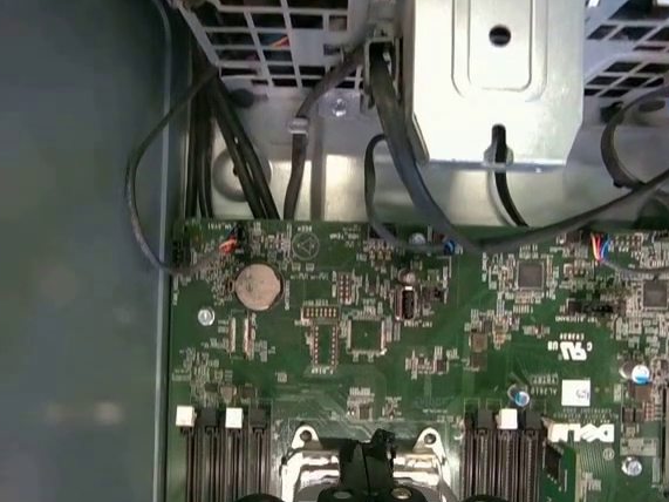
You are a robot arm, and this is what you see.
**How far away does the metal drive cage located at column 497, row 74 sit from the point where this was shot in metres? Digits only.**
0.13

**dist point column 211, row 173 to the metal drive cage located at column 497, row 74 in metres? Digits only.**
0.15

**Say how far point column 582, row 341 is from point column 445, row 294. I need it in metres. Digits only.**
0.07

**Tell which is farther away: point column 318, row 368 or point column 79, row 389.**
point column 318, row 368

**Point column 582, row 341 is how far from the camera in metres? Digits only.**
0.21

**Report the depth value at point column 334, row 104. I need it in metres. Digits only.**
0.23

